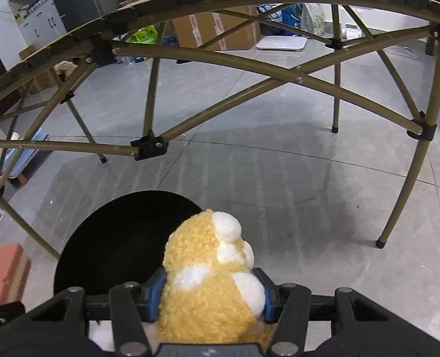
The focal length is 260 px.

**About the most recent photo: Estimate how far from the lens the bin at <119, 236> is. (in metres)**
Depth: 0.362 metres.

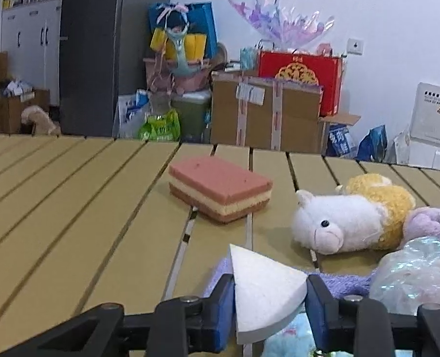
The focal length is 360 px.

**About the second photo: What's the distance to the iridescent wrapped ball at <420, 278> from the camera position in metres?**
Roughly 0.163 metres from the viewpoint.

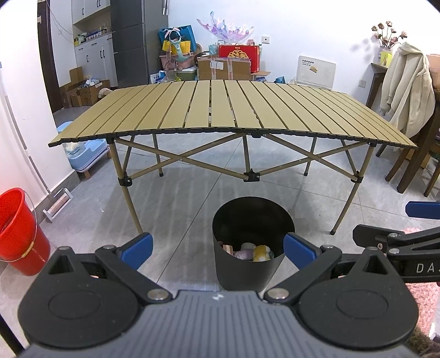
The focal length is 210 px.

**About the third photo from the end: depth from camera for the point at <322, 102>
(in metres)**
The camera is 0.922 metres from the point at <322, 102>.

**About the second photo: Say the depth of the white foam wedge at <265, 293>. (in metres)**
It's about 0.135 metres away.

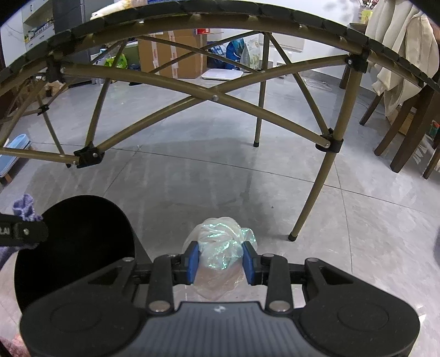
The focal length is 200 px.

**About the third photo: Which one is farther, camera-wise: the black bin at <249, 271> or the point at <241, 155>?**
The point at <241, 155> is deeper.

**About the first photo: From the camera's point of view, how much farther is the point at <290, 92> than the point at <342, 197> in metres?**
Around 0.407 metres deeper.

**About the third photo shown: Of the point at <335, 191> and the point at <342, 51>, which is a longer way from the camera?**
That would be the point at <342, 51>.

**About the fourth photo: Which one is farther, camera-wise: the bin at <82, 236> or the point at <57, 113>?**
The point at <57, 113>, I'd say.

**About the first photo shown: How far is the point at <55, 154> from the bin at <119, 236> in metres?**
Straight line: 0.976 metres.

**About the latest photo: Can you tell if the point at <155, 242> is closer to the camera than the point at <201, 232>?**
no

